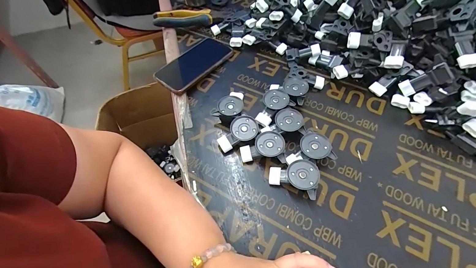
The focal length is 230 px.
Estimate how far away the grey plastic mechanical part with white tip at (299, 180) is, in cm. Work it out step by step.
Edges: (268, 179), (319, 179)
Physical size ≈ 7.3 cm
Size in the image = 319 - 268 = 51 px
Distance from the camera = focal length × physical size / size in the image = 230 × 7.3 / 51 = 32.9 cm
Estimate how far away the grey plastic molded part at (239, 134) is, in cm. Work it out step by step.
Edges: (217, 142), (256, 121)
Physical size ≈ 7.1 cm
Size in the image = √((256 - 217)² + (142 - 121)²) = 44 px
Distance from the camera = focal length × physical size / size in the image = 230 × 7.1 / 44 = 37.1 cm
